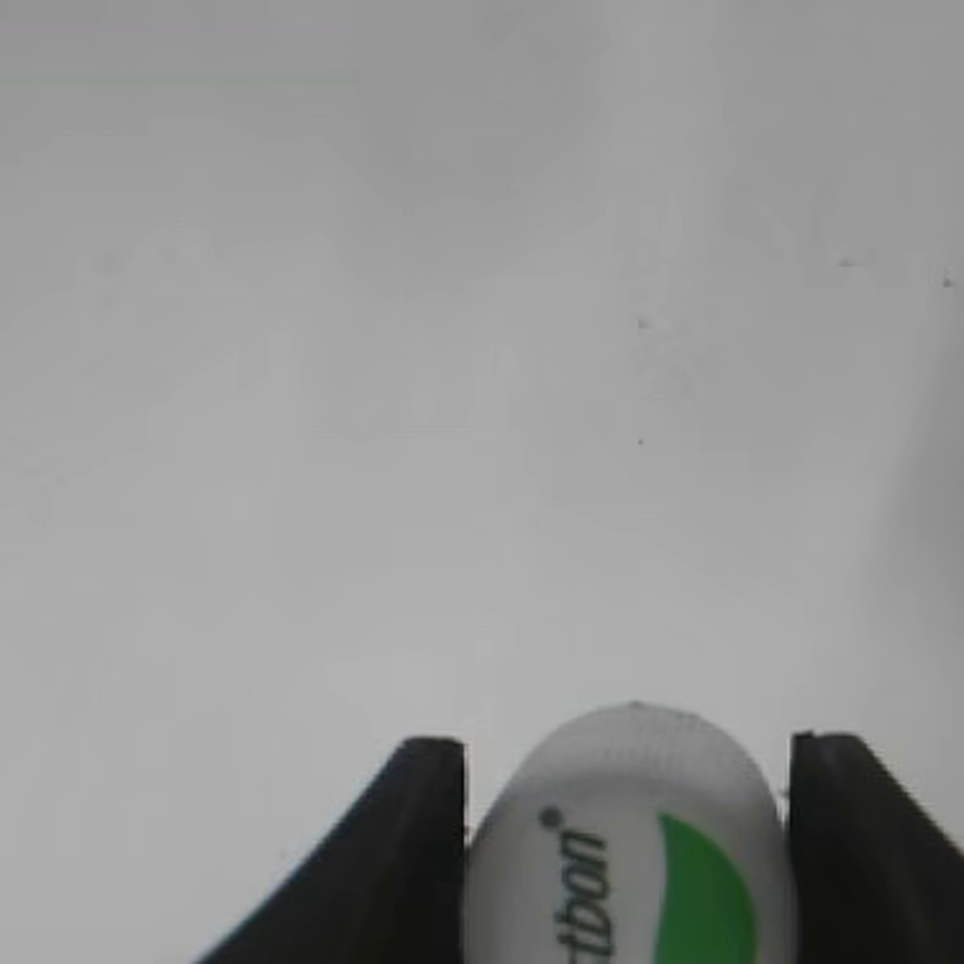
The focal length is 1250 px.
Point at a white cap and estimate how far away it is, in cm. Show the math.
Position in the image: (626, 896)
Opposite edges: (465, 898), (793, 898)
Apparent size = 793 - 465 = 328 px
True size: about 2.8 cm
Distance = focal length * true size / apparent size = 1250 * 2.8 / 328 = 10.7 cm
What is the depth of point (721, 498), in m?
0.169
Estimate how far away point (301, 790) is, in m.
0.183
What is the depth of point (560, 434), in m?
0.168
